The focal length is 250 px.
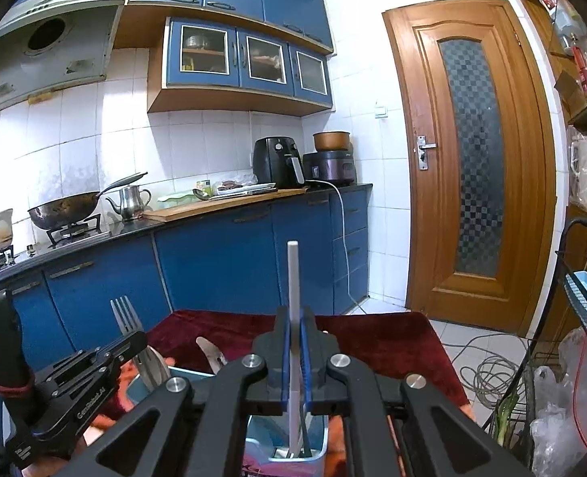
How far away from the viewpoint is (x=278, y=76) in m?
1.127

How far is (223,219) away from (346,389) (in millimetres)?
804

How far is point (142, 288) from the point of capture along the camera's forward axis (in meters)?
0.640

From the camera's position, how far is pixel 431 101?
0.972 meters

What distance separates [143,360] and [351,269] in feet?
4.447

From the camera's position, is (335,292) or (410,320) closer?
(410,320)

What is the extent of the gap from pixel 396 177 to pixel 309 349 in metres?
1.433

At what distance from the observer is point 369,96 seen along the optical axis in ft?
4.202

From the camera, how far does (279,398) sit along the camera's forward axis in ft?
0.208

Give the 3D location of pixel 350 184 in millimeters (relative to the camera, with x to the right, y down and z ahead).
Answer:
(343, -328, 1436)

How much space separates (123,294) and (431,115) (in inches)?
59.04

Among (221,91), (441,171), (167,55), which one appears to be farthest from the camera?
(441,171)

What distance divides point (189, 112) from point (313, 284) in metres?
1.128

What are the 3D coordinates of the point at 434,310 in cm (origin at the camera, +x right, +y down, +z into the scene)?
(83.0, 41.3, 123.2)

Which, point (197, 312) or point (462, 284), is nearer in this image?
point (197, 312)

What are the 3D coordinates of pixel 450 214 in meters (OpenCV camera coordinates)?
(0.803, -0.132, 1.079)

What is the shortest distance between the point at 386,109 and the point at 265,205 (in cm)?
95.7

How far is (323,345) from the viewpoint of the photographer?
8.8cm

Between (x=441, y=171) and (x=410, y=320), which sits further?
(x=441, y=171)

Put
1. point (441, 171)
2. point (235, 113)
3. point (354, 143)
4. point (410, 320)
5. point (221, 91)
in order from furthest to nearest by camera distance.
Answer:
point (354, 143)
point (235, 113)
point (441, 171)
point (221, 91)
point (410, 320)

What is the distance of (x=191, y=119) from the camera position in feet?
3.736

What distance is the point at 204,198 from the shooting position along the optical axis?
103.7 centimetres

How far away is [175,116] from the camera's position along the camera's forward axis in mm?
1075
